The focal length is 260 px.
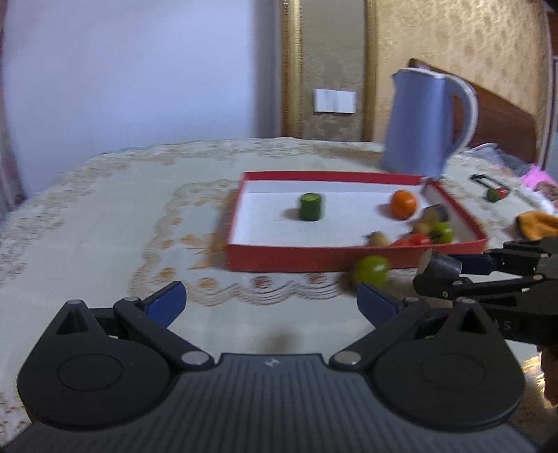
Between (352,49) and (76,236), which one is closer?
(76,236)

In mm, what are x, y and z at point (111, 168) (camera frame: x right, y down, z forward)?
(-396, -129, 547)

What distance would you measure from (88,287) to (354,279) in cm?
27.3

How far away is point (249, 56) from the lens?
0.85 metres

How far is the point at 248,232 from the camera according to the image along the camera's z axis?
1.034 ft

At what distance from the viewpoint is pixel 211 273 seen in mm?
252

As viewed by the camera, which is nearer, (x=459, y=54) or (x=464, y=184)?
(x=464, y=184)

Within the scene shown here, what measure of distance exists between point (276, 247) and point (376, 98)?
995 mm

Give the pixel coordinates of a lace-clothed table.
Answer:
[105,216]

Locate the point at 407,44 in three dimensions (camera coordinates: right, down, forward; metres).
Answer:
(0.641, -0.828, 0.893)

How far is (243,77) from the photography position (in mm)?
891

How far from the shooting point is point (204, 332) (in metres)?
0.19

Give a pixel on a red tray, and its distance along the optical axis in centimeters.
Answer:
(314, 260), 24.4 centimeters

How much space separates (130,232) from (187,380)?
31.2 centimetres

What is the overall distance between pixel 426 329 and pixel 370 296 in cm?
4.2

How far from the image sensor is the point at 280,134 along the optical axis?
3.127 ft

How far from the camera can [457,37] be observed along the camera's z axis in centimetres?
89.5

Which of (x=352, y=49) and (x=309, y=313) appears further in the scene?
(x=352, y=49)

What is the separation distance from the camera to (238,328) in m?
0.20
